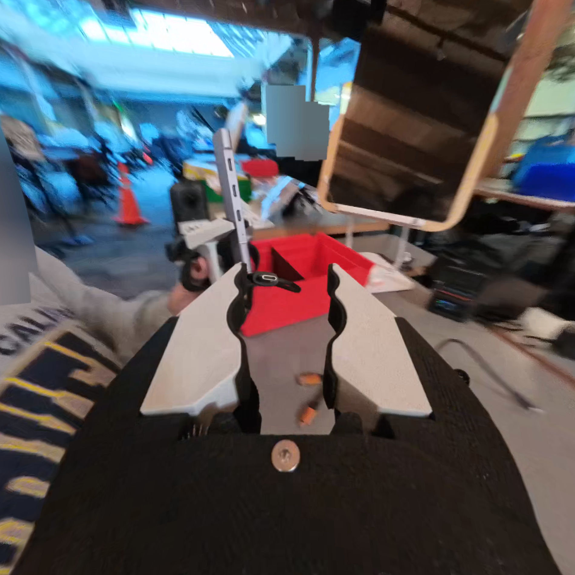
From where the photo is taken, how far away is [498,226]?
2113 millimetres

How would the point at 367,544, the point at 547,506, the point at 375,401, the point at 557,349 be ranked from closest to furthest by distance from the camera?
the point at 367,544 < the point at 375,401 < the point at 547,506 < the point at 557,349

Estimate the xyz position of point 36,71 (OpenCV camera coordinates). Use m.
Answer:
(-4.298, -3.701, 4.144)

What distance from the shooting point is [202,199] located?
311 millimetres

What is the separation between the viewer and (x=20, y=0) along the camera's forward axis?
3.694 m

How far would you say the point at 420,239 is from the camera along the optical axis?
2545 mm

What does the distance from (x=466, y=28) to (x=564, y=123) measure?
13.726ft

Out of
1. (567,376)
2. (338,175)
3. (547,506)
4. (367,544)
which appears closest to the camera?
(367,544)

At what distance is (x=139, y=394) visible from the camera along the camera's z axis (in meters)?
0.066

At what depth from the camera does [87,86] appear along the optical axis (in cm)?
444.5

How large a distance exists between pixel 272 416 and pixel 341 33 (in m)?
0.959

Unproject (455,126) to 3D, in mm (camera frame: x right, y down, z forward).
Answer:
(327, -315, 473)

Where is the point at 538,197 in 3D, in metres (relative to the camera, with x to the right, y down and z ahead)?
(1.464, -0.525, 1.417)

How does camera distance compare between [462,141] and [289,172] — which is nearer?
[462,141]

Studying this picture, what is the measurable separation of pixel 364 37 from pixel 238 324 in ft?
2.452

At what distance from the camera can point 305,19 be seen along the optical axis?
4.899 m

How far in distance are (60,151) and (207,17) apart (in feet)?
12.145

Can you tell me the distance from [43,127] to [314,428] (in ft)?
21.980

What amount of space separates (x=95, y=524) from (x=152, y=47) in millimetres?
6760

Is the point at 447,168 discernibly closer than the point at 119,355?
No

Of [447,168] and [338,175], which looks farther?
[338,175]

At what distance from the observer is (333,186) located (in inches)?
24.97

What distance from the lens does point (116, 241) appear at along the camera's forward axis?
9.039 ft
